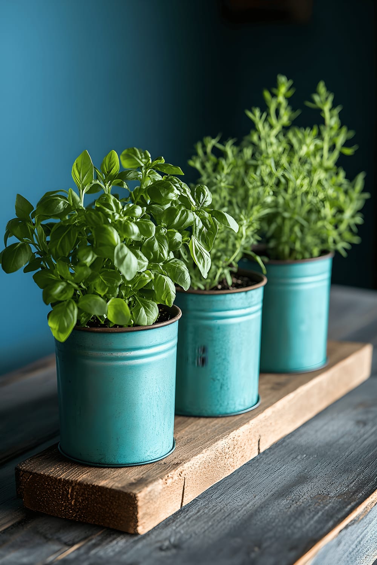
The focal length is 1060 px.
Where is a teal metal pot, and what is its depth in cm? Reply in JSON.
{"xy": [117, 393], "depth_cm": 107.6}
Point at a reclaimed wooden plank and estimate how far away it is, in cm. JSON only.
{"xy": [192, 452], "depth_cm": 113.8}
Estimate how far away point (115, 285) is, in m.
1.048
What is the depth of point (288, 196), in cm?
135.1
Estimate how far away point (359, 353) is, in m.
1.505
